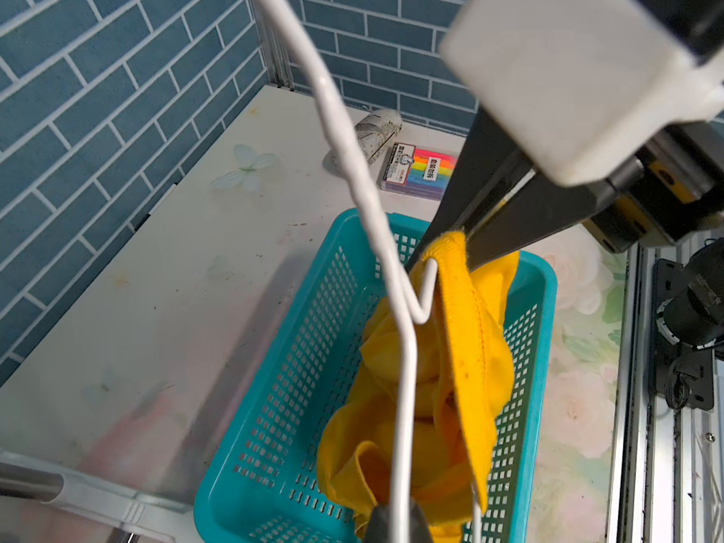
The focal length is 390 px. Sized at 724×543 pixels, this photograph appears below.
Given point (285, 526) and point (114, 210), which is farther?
point (114, 210)

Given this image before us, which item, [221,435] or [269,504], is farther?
[221,435]

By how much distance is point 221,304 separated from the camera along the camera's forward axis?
52.9cm

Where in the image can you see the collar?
[457, 289]

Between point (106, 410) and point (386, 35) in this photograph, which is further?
point (386, 35)

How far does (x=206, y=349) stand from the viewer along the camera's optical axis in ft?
1.627

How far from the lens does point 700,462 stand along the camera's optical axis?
15.44 inches

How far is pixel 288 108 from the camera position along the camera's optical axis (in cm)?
74.7

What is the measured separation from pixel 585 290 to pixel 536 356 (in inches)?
8.46

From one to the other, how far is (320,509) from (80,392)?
0.312 metres

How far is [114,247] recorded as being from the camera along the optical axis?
1.980 feet

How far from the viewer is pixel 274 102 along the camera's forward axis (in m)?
0.758

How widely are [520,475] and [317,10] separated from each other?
2.405 feet

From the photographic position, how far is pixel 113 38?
0.533 meters

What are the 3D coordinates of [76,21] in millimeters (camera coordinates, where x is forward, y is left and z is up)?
(488, 322, 267)

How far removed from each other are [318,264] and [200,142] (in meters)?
0.409

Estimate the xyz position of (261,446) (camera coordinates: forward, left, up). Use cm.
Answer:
(36.9, 9.2, -15.5)

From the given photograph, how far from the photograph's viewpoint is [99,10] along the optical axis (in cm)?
50.8
